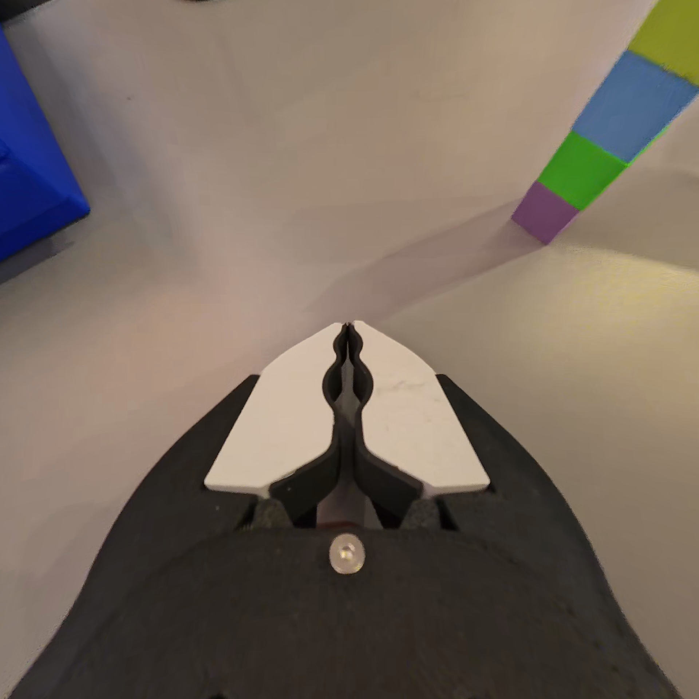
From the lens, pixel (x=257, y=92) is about 191 mm away.
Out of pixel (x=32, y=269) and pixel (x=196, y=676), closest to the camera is pixel (x=196, y=676).
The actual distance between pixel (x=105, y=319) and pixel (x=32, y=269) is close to 60 mm.
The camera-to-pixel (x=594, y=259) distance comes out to 153 mm.
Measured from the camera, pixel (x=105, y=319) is 163 mm away.
